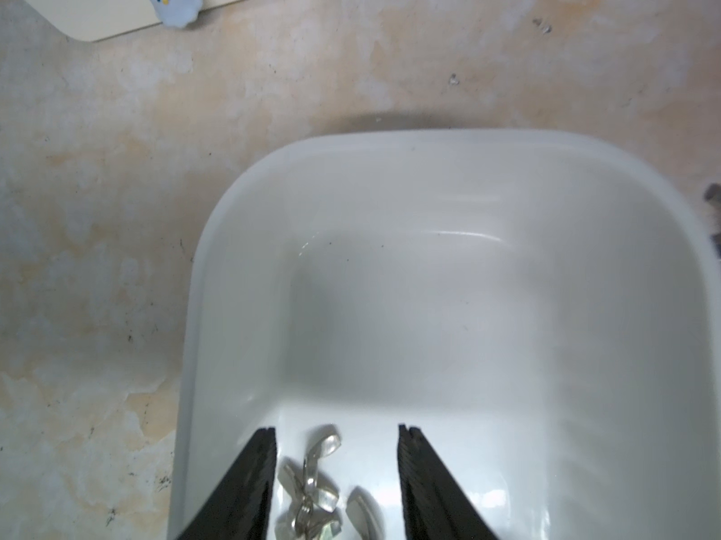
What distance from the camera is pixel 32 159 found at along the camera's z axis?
0.620ft

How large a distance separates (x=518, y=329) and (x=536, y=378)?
0.023 metres

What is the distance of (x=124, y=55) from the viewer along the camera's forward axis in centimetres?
19.2

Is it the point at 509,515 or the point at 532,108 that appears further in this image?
the point at 532,108

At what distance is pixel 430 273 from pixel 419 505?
10.2 cm

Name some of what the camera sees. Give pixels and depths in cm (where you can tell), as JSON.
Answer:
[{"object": "plain white plastic storage box", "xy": [438, 140]}, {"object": "small silver metal wing nut", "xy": [311, 477], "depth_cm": 15.1}]

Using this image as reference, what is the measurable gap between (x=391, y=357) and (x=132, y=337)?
0.150 m

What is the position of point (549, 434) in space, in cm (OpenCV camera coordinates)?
(8.9, 7.3, 14.7)

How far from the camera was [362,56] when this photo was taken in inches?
7.00

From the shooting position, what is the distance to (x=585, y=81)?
16.5 centimetres

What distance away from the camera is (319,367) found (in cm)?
15.9

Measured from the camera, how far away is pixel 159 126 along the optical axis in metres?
0.184

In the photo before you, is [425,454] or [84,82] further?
[84,82]

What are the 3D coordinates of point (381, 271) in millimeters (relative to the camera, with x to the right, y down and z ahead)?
(10, 1, 162)

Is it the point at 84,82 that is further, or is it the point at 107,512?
the point at 84,82

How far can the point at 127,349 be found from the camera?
17.0 centimetres

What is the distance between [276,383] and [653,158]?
0.219 m

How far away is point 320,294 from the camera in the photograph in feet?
0.536
